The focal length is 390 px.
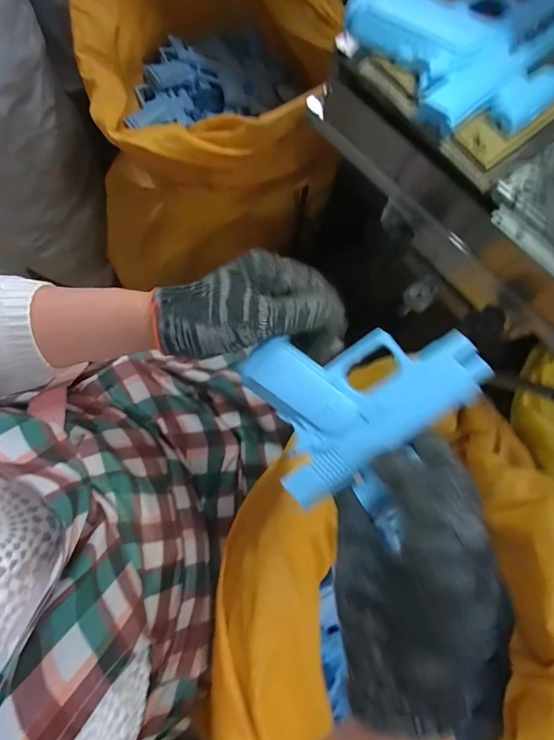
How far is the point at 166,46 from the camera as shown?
672 millimetres

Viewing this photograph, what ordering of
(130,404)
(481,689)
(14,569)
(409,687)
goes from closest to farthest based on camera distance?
(409,687)
(14,569)
(130,404)
(481,689)

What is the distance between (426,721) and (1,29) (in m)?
0.884

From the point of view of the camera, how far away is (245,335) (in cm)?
25.2

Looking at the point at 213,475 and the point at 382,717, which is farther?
the point at 213,475

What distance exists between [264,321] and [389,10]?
8.01 inches

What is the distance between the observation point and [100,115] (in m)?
0.544

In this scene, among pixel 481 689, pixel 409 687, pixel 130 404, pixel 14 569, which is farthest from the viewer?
pixel 481 689

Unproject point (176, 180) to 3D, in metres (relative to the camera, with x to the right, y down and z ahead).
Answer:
(-0.143, -0.272, 0.527)

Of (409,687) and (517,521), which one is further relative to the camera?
(517,521)

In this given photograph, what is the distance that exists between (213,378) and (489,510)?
35.5 centimetres

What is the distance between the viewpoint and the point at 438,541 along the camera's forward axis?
0.641ft

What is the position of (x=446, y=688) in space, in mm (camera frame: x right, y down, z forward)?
(77, 142, 200)

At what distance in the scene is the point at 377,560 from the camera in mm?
220

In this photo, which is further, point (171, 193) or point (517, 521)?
point (171, 193)

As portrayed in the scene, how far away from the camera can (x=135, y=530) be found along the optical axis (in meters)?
0.340

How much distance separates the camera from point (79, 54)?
0.538 metres

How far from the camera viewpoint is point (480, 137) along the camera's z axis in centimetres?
22.3

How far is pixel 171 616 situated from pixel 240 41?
91.2 cm

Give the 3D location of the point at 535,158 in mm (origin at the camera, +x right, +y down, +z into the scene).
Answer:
(163, -136, 233)

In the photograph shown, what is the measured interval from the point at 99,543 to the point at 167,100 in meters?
0.721

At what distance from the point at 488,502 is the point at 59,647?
0.435 m

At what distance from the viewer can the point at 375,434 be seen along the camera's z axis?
0.244 metres
